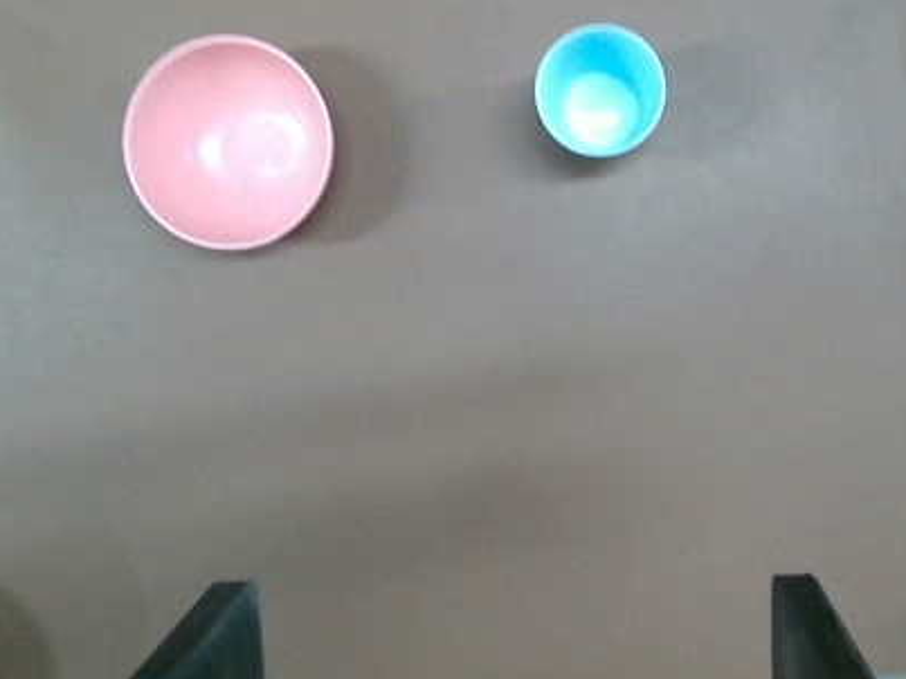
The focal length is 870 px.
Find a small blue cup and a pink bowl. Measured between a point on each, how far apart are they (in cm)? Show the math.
Small blue cup: pixel (599, 77), depth ≈ 58.4 cm
Pink bowl: pixel (228, 122), depth ≈ 58.3 cm
Difference in the image plane ≈ 25.1 cm
Depth difference = 58.4 − 58.3 = 0.1 cm
Distance = √(difference in the image plane² + depth difference²) = √(25.1² + 0.1²) = 25.1 cm
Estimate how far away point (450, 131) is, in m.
0.597
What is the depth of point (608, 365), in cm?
59.9
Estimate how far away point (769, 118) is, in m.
0.592
